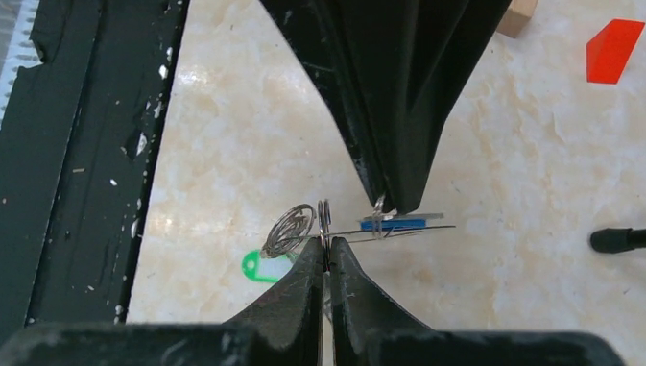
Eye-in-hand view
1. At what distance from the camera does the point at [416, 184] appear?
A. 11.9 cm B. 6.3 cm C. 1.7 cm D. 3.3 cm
A
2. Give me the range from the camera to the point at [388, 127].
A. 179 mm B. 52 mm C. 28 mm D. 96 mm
D
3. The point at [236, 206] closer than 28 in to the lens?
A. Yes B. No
A
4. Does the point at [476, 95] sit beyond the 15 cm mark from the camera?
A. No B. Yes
B
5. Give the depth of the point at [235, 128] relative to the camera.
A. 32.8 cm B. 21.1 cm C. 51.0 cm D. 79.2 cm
A
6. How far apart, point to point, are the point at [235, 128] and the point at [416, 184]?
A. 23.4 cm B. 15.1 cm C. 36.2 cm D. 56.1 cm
A
